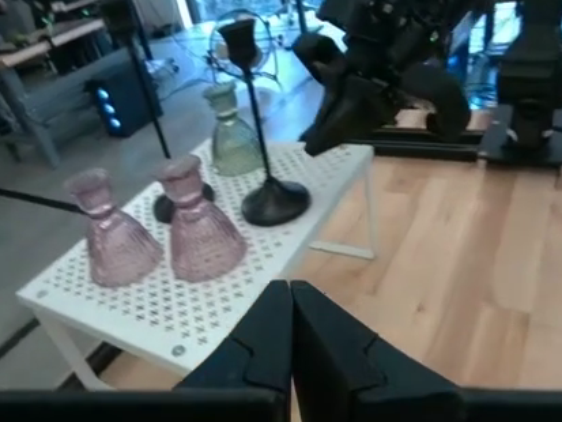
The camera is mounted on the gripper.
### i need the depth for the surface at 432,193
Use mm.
688 millimetres

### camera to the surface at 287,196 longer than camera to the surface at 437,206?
no

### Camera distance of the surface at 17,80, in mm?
3269 millimetres

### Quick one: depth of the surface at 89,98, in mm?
3837 millimetres

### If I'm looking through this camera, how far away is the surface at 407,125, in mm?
881 millimetres

